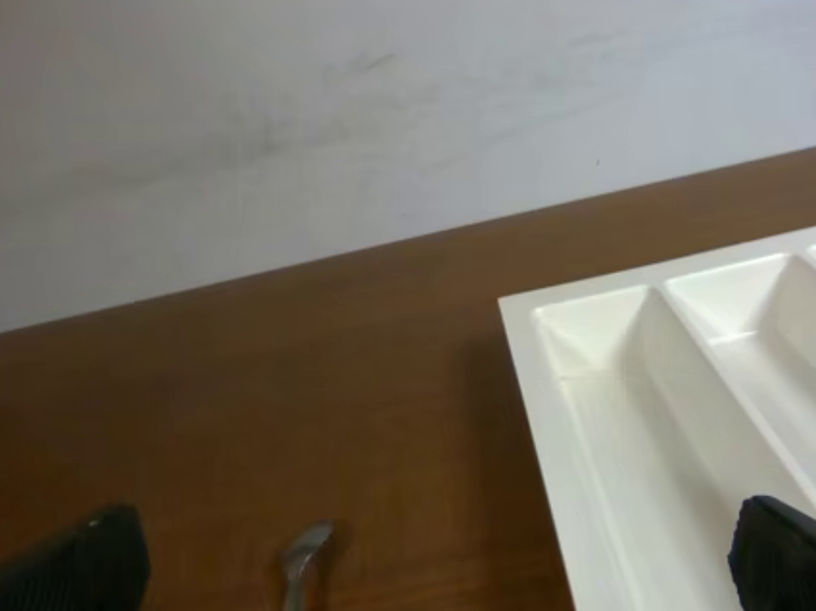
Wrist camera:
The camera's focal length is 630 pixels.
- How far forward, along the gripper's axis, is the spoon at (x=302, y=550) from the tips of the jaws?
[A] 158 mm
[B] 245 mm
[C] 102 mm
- A
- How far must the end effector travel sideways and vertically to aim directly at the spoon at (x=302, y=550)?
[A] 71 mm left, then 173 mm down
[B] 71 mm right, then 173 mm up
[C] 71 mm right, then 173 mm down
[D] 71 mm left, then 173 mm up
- A
